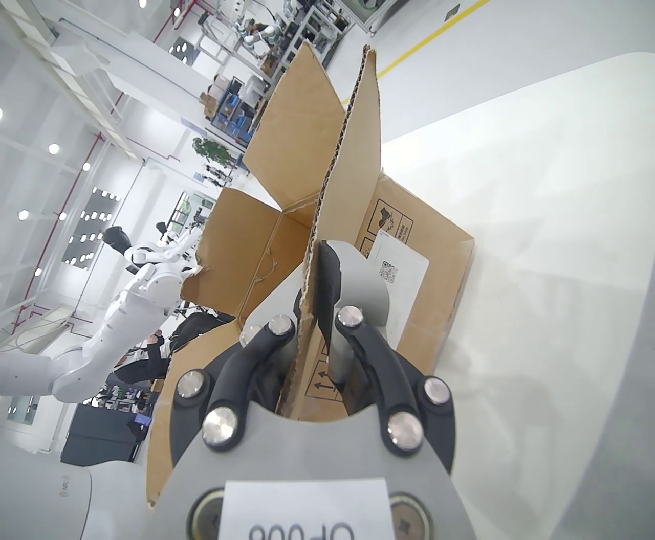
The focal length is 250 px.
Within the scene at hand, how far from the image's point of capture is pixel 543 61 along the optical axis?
102.9cm

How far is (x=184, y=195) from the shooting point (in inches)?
228.55

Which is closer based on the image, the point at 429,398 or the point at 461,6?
the point at 429,398

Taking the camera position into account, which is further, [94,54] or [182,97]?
[182,97]

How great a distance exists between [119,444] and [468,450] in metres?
5.27

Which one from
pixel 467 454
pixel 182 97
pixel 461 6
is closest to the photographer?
pixel 467 454

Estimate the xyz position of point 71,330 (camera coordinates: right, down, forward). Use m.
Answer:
(-5.158, 1.394, 4.973)

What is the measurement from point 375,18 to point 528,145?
3.80 m

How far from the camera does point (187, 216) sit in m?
5.84

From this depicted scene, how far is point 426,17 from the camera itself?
7.014 feet

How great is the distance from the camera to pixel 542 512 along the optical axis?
0.16 m

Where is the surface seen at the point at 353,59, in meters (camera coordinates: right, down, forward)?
(0.536, -2.952, 3.376)

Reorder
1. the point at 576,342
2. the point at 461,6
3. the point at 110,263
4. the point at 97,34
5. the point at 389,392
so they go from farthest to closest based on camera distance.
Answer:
the point at 110,263 > the point at 97,34 > the point at 461,6 > the point at 576,342 > the point at 389,392

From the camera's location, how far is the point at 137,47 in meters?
3.25

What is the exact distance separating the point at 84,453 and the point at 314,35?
24.551 feet

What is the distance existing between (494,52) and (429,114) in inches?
18.77

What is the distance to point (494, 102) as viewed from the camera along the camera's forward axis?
13.87 inches

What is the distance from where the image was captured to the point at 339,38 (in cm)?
446.7

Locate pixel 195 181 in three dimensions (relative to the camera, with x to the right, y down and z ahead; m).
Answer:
(-2.834, -1.927, 5.692)

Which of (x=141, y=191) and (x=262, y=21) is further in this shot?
(x=141, y=191)

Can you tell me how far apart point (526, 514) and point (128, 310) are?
66.4 centimetres

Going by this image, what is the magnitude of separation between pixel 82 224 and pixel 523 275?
272.95 inches

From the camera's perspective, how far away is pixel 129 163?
5.23 metres
